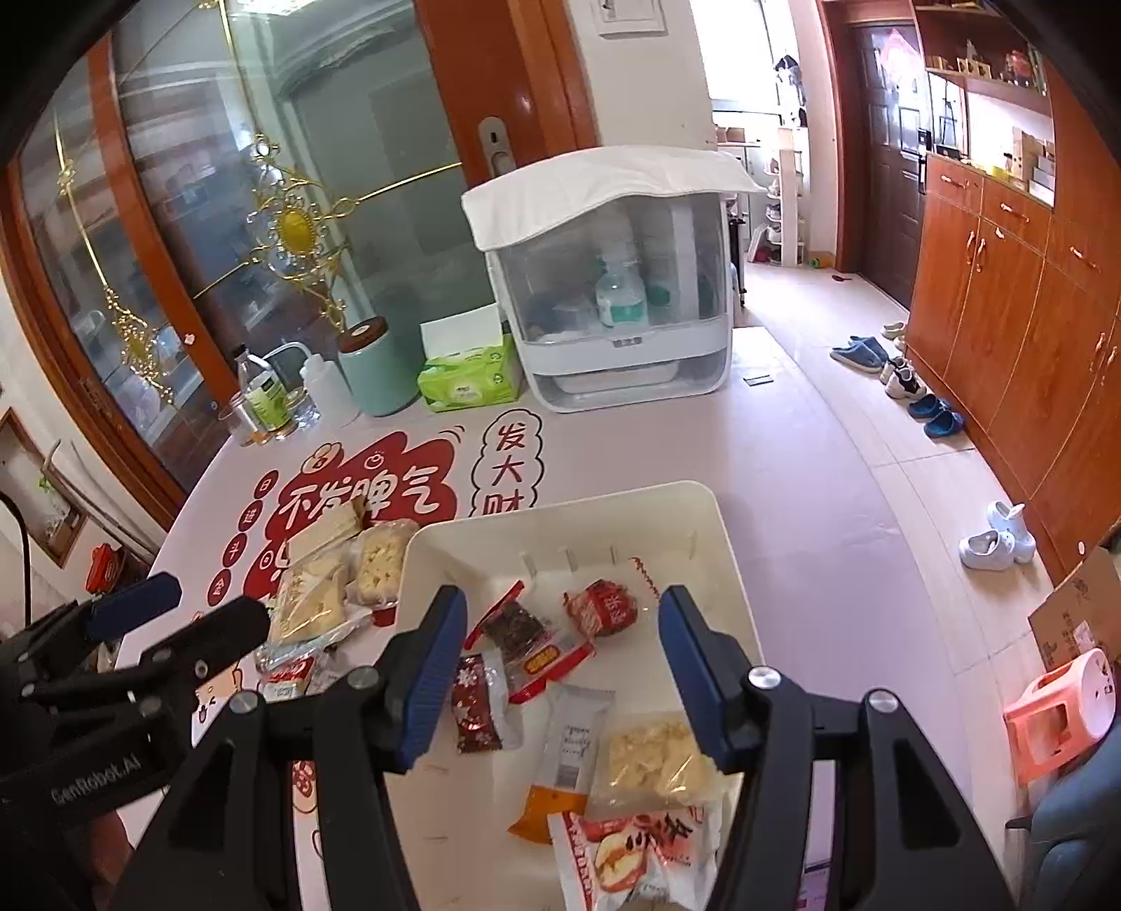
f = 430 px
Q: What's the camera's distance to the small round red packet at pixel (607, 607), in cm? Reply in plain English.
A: Roughly 31.9 cm.
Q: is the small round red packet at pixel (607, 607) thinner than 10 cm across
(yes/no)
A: yes
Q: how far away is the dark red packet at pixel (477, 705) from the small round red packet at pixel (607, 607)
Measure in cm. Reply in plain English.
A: Roughly 12.8 cm.
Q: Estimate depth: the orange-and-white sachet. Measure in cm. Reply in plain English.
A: 25.2 cm from the camera.
